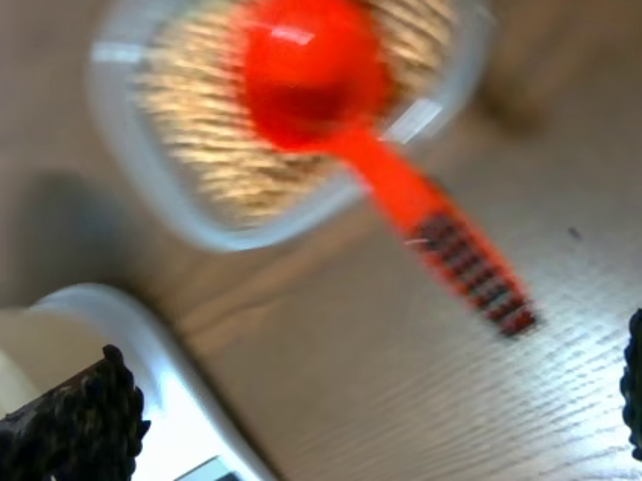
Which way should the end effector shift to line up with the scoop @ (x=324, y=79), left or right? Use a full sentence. Horizontally, the scoop @ (x=324, y=79) is offset from the gripper to the left.
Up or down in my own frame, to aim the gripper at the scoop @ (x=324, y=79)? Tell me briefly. Go up.
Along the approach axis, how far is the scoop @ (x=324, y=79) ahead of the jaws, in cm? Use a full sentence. Depth-wise, along the approach, the scoop @ (x=324, y=79) lies in front of the fingers by 13.0 cm.
